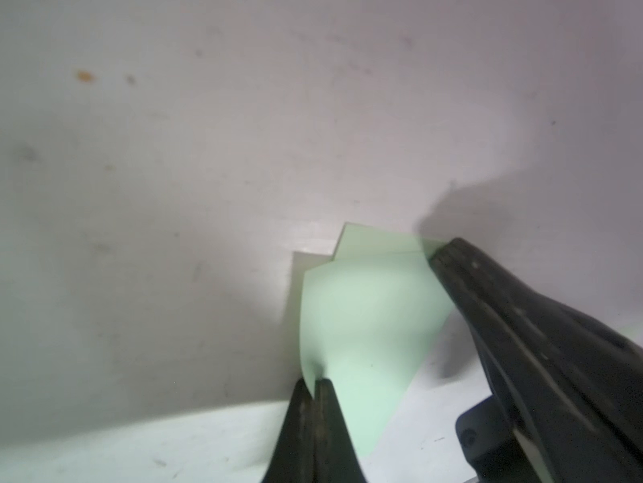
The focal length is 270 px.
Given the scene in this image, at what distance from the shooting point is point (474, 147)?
0.07m

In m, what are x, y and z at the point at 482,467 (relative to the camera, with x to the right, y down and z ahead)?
(0.068, 0.089, 0.117)

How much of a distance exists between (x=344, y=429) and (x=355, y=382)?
3.9 centimetres

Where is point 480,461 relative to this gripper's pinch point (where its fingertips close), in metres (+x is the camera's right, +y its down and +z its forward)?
(0.069, 0.038, 0.021)

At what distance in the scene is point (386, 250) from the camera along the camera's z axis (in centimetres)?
7.7

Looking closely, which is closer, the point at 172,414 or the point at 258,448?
the point at 172,414

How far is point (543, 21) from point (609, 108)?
0.04 m

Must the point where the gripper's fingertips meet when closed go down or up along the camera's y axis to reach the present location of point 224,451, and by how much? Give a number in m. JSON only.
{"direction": "down", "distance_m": 0.022}

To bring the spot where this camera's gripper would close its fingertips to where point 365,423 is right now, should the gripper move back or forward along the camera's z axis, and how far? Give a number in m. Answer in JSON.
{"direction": "forward", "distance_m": 0.032}

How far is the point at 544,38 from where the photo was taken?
6.3cm

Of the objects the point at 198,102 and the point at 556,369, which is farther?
the point at 556,369

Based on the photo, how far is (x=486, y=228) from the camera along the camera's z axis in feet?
0.29

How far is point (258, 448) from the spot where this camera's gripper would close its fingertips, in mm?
36

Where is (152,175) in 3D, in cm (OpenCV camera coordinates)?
(-3.1, -1.1, 4.8)

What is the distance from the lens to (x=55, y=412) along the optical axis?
6.5 cm

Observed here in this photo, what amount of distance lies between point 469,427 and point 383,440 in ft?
0.14

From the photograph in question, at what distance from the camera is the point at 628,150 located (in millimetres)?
97

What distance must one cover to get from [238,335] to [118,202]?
0.04m

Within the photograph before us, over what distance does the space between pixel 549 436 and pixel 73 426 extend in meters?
0.12

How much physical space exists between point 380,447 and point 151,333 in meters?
0.14

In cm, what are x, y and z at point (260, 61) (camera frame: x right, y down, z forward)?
(-1.1, -2.9, 4.6)

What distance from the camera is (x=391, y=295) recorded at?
89 mm

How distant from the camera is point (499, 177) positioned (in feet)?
0.26

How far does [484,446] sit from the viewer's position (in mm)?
117

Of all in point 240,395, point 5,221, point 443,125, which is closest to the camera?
point 5,221

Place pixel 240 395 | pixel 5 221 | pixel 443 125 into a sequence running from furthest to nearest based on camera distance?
pixel 240 395 > pixel 443 125 > pixel 5 221

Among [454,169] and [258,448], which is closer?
[454,169]
